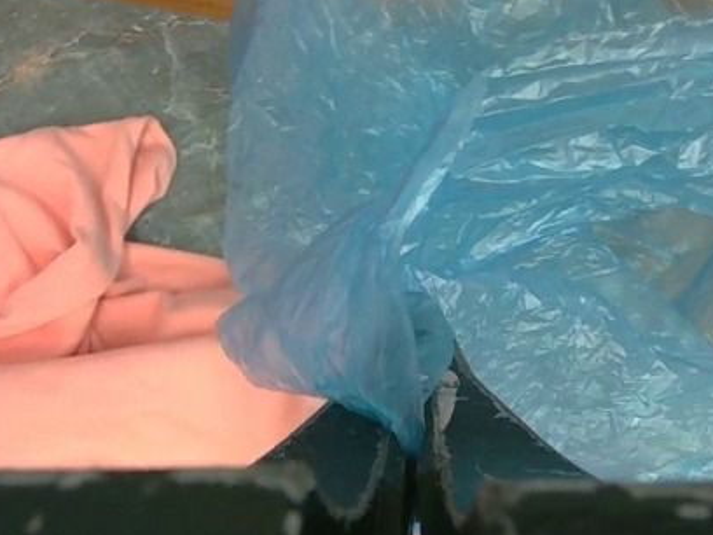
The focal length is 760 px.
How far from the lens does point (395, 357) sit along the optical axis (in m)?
0.118

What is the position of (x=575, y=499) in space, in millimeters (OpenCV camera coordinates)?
(9, 10, 32)

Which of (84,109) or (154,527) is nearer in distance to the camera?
(154,527)

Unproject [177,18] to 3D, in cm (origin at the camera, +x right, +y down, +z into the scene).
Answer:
(-8.4, -11.9, 36.3)

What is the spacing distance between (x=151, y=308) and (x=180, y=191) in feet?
0.202

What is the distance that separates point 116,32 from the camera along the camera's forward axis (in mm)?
355

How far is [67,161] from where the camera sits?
1.023 ft

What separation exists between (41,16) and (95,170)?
85 mm

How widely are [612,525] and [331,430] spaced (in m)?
0.062

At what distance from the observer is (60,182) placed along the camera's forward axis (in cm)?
30.8

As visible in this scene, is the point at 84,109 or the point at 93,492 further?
the point at 84,109

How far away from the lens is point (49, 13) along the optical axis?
13.76 inches

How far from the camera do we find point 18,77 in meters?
0.342

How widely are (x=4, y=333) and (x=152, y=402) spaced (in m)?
0.060

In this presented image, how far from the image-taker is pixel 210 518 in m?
0.033

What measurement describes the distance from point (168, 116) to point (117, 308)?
0.313 ft

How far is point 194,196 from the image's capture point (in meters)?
0.351

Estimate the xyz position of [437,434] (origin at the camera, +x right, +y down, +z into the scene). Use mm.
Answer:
(10, 19, 88)

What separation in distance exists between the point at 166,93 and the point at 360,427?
11.62 inches

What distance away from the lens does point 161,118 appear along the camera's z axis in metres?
0.354
